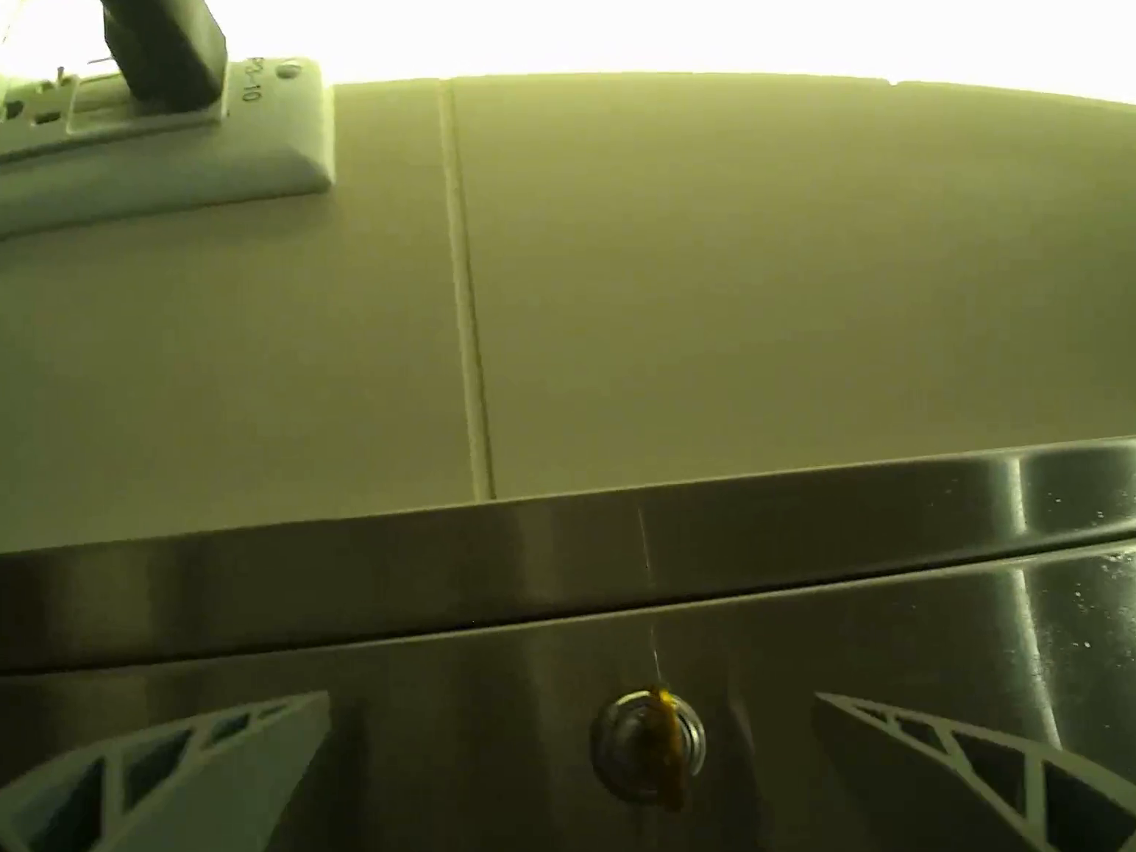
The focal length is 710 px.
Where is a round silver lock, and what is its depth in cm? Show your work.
Pixel: (629, 746)
Edges: (595, 719), (700, 772)
Span in the image = √((700 − 595)² + (772 − 719)²) = 118 px
Physical span ≈ 2.3 cm
Distance from the camera = focal length × physical span / span in the image = 710 × 2.3 / 118 = 13.8 cm
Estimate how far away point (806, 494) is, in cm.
15.7
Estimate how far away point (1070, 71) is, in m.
0.211
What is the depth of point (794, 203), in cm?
18.3
